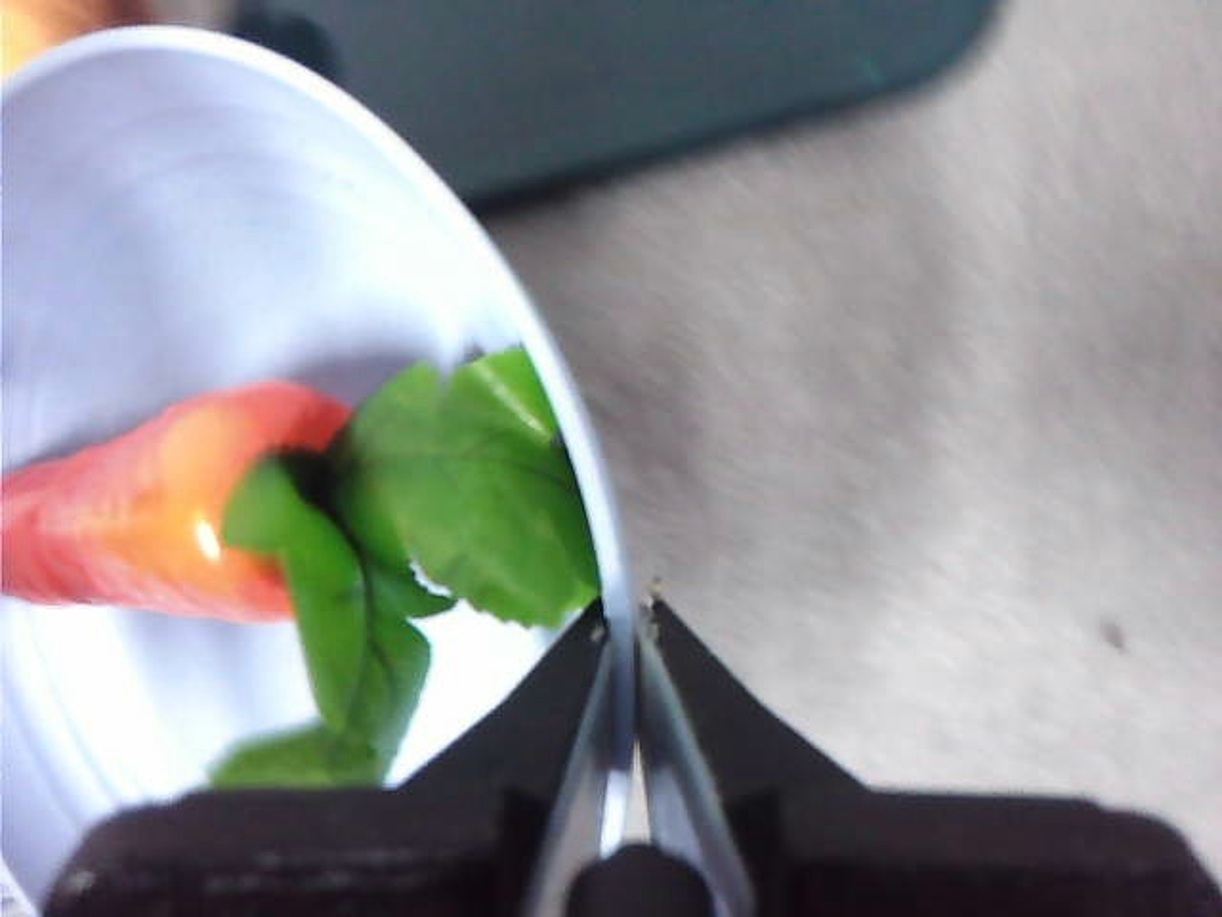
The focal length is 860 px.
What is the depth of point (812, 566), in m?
0.22
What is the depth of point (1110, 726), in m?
0.19
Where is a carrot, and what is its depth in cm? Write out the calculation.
Position in the image: (111, 524)
Edges: (160, 609), (178, 404)
Size in pixels = sqrt((178 - 160)^2 + (609 - 404)^2) = 206 px
Physical size ≈ 4.1 cm
Depth = focal length * physical size / size in pixels = 860 * 4.1 / 206 = 17.1 cm
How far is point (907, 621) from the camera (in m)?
0.21
